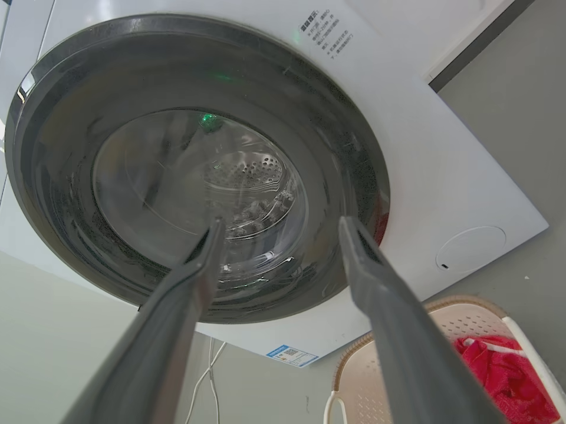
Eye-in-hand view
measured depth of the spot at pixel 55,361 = 101.5 centimetres
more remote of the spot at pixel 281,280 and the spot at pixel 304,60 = the spot at pixel 281,280
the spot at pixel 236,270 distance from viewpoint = 52.3 centimetres
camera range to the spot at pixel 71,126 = 31.3 centimetres
